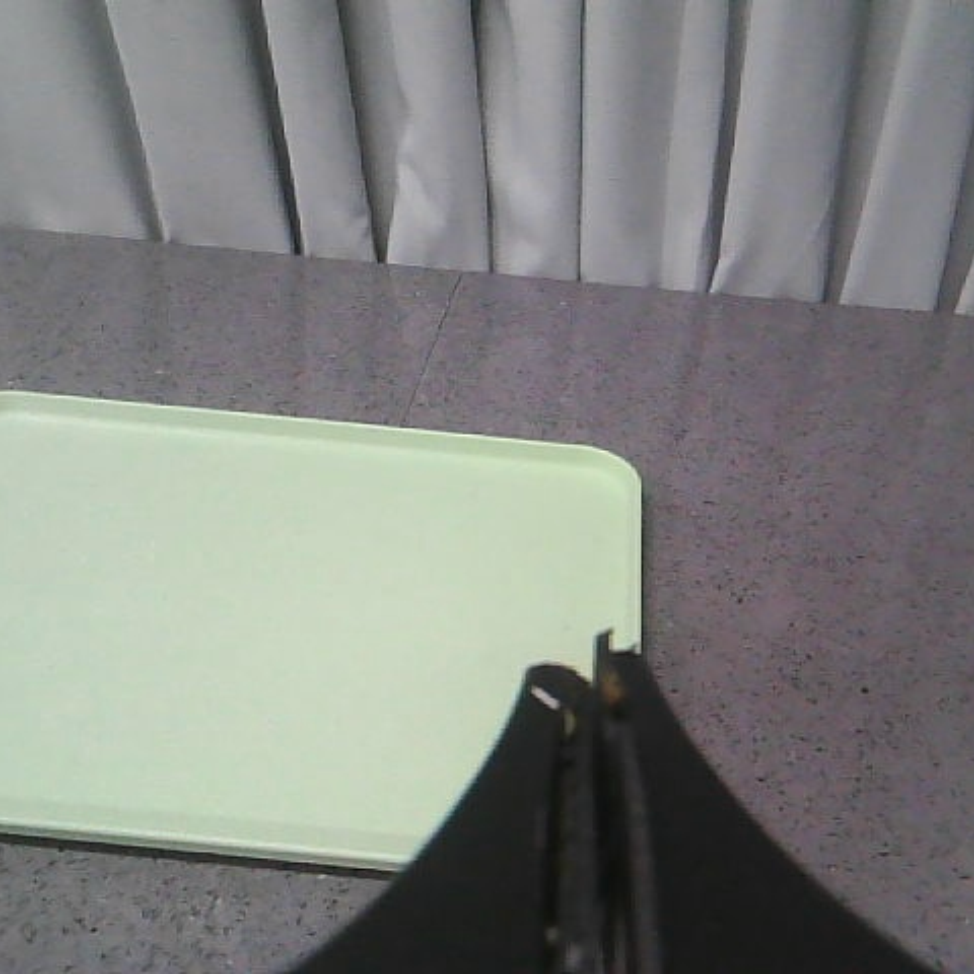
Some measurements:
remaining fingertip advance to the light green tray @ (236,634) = 27.1 cm
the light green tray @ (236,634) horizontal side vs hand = left
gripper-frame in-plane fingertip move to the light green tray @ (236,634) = left: 14.5 cm, then down: 14.4 cm
